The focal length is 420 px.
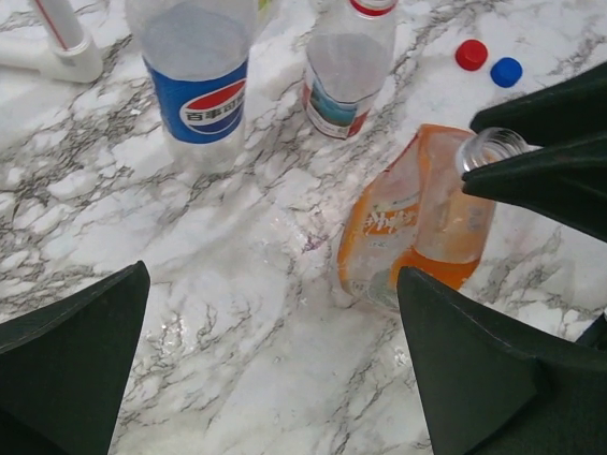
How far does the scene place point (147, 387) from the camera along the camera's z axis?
1.035ft

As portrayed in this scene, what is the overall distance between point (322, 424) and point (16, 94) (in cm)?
38.3

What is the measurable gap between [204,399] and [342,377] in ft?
0.358

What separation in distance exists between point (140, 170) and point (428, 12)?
0.349m

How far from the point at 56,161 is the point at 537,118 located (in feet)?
1.161

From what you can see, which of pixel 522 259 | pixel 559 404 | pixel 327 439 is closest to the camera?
pixel 559 404

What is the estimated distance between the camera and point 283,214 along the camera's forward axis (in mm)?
370

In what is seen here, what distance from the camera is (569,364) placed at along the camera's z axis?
6.6 cm

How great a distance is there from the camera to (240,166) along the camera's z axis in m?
0.375

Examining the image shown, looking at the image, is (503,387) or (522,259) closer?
(503,387)

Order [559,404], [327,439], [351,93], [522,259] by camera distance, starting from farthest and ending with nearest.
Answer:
[522,259]
[327,439]
[351,93]
[559,404]

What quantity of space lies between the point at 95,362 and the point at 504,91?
46.7 centimetres

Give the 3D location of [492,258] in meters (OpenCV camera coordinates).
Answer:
(0.174, 0.028, 0.391)

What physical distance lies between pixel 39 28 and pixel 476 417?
0.465 meters

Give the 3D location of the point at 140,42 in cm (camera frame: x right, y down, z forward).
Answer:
(-8.5, -9.7, 21.4)

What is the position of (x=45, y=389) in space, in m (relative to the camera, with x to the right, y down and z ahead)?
(-0.054, 0.034, 0.086)

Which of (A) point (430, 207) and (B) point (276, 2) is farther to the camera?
(B) point (276, 2)

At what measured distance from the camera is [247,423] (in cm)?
32.0

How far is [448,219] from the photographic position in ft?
0.719

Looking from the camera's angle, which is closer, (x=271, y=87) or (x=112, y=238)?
(x=112, y=238)

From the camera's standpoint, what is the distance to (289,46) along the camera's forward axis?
418mm

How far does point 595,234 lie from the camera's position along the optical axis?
0.598 feet

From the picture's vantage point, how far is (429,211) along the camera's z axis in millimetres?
226
